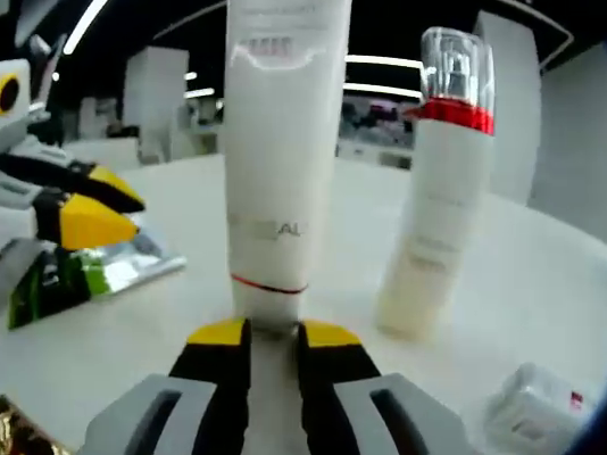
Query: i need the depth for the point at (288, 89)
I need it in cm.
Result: Close to 6.3 centimeters.
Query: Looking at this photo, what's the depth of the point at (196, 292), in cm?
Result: Its depth is about 14.8 centimeters.
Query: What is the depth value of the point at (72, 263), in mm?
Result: Depth: 131 millimeters.
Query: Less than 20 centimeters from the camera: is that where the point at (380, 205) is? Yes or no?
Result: No
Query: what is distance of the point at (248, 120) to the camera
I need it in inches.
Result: Maybe 2.7 inches.
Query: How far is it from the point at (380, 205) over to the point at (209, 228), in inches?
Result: Looks like 10.4 inches.
